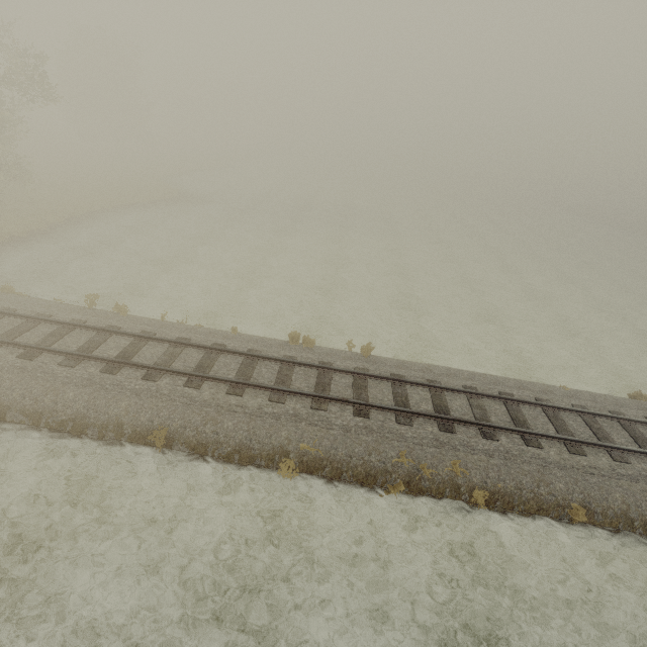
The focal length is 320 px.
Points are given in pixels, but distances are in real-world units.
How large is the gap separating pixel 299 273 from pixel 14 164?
20.5 meters

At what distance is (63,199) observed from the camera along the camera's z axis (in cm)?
2670

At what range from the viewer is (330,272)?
23.5m

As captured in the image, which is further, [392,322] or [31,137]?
[31,137]

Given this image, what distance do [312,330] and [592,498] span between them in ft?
40.0

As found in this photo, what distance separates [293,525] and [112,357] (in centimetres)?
826

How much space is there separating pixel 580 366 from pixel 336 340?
13311mm

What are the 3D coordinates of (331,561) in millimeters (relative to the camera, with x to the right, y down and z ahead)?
(190, 5968, 8109)

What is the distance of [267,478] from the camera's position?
942 centimetres

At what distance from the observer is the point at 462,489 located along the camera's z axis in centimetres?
930

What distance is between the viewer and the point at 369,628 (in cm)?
712

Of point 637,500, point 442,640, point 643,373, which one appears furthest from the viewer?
point 643,373

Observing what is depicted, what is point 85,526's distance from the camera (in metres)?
8.04

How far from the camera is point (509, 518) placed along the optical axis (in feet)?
30.5

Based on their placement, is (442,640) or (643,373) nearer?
(442,640)

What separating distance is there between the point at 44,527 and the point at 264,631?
586 cm

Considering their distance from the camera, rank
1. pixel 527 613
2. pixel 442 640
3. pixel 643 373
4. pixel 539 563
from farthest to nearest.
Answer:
pixel 643 373
pixel 539 563
pixel 527 613
pixel 442 640

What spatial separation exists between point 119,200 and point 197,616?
3197cm

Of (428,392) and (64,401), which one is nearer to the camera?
(64,401)

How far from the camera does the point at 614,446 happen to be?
34.9 feet

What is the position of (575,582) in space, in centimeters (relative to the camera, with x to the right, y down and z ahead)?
(658, 677, 845)

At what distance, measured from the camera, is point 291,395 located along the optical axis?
35.9ft

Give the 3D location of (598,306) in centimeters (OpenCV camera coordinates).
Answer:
(2108, -128, 2475)
